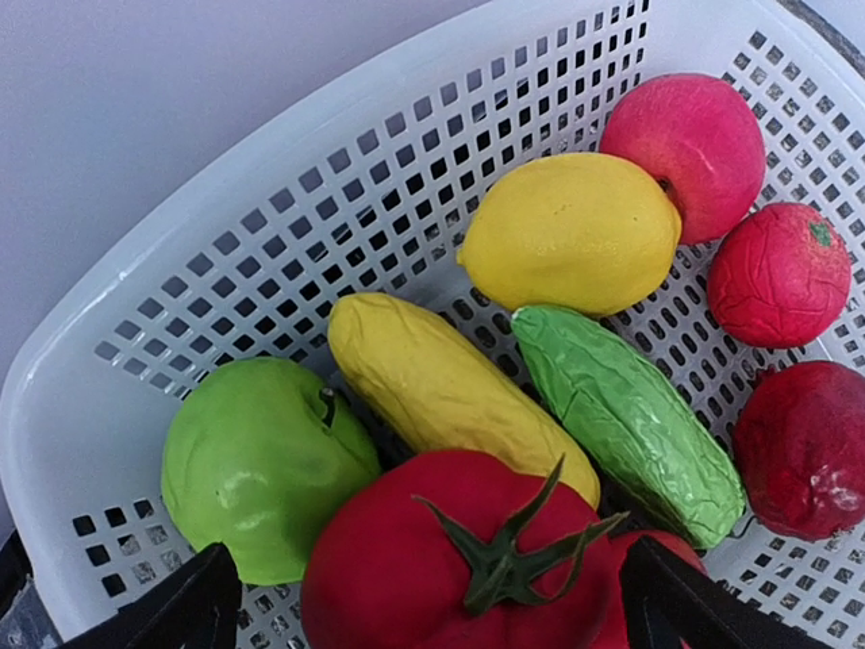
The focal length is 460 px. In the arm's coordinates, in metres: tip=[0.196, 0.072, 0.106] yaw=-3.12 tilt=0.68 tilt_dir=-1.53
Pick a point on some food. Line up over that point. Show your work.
Food: pixel (268, 452)
Going straight down, the gripper lands at: (431, 572)
Gap right in the image ≈ -0.046 m
Gap up in the image ≈ 0.027 m
Image right, in the arm's axes = (cos(yaw), sin(yaw)) = (cos(-3.12), sin(-3.12)) = (-1.000, -0.022)
Image up, in the arm's axes = (-sin(yaw), cos(yaw)) = (0.022, -1.000)
Move = gap right × image right + gap up × image up = -0.046 × (-1.000, -0.022) + 0.027 × (0.022, -1.000) = (0.047, -0.026) m
Goal = tip + move = (0.196, 0.072) + (0.047, -0.026) = (0.243, 0.046) m
Length of the move = √(0.047² + (-0.026)²) = 0.054 m
Lined up already (within 0.02 m)? 0.054 ≥ 0.02, so no
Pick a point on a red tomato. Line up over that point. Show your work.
Red tomato: pixel (385, 584)
Going straight down, the gripper lands at: (431, 572)
Gap right in the image ≈ -0.010 m
Gap up in the image ≈ -0.002 m
Image right, in the arm's axes = (cos(yaw), sin(yaw)) = (cos(-3.12), sin(-3.12)) = (-1.000, -0.022)
Image up, in the arm's axes = (-sin(yaw), cos(yaw)) = (0.022, -1.000)
Move = gap right × image right + gap up × image up = -0.010 × (-1.000, -0.022) + (-0.002) × (0.022, -1.000) = (0.010, 0.002) m
Goal = tip + move = (0.196, 0.072) + (0.010, 0.002) = (0.206, 0.074) m
Length of the move = √(0.010² + 0.002²) = 0.010 m
Lined up already (within 0.02 m)? 0.010 < 0.02, so yes
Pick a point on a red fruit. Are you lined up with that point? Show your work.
Red fruit: pixel (800, 429)
Going straight down, the gripper lands at: (431, 572)
Gap right in the image ≈ 0.132 m
Gap up in the image ≈ 0.023 m
Image right, in the arm's axes = (cos(yaw), sin(yaw)) = (cos(-3.12), sin(-3.12)) = (-1.000, -0.022)
Image up, in the arm's axes = (-sin(yaw), cos(yaw)) = (0.022, -1.000)
Move = gap right × image right + gap up × image up = 0.132 × (-1.000, -0.022) + 0.023 × (0.022, -1.000) = (-0.131, -0.026) m
Goal = tip + move = (0.196, 0.072) + (-0.131, -0.026) = (0.065, 0.046) m
Length of the move = √((-0.131)² + (-0.026)²) = 0.134 m
Lined up (within 0.02 m)? 0.134 ≥ 0.02, so no
